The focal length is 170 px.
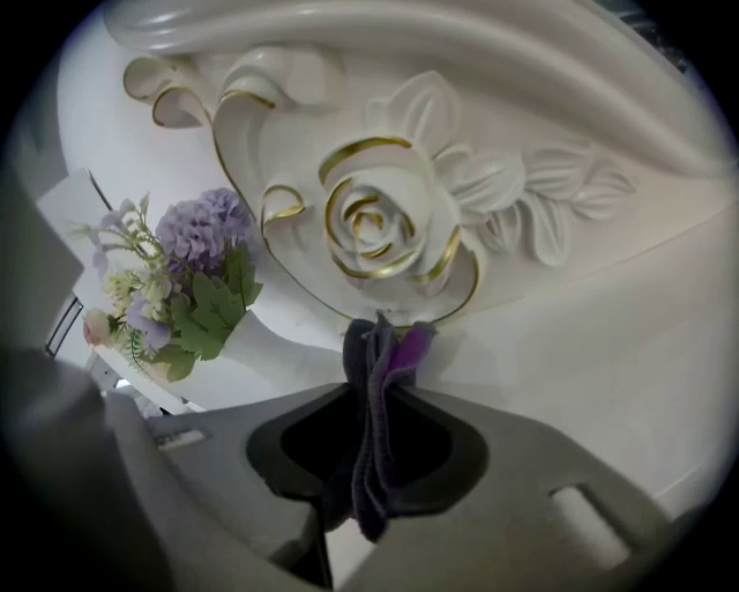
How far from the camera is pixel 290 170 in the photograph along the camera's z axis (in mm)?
73

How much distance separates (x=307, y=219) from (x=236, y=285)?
11.3 cm

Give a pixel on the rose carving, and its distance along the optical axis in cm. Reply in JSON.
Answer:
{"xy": [375, 226], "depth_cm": 6.4}

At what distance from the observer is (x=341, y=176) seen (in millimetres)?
60

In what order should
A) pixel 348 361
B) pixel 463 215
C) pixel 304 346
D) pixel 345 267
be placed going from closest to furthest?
pixel 463 215 → pixel 345 267 → pixel 348 361 → pixel 304 346

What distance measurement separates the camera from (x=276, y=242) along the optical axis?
0.103 meters

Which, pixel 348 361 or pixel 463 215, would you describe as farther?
pixel 348 361

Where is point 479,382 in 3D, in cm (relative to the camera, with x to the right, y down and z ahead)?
(6.8, 5.4, 9.2)

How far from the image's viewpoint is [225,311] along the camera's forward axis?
0.129 metres

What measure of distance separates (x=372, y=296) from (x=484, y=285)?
7.3 cm

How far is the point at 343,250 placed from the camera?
0.260 ft

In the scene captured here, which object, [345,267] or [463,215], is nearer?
[463,215]

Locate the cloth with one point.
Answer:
[375, 415]

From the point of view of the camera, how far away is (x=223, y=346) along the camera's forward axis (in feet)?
0.423

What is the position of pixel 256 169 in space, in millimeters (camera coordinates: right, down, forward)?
(-63, -70, 73)

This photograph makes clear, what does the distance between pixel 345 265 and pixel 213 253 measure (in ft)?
0.300

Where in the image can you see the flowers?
(186, 278)

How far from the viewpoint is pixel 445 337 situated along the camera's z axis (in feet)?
0.425

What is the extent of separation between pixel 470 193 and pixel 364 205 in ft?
0.149

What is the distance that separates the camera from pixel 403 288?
0.355 feet
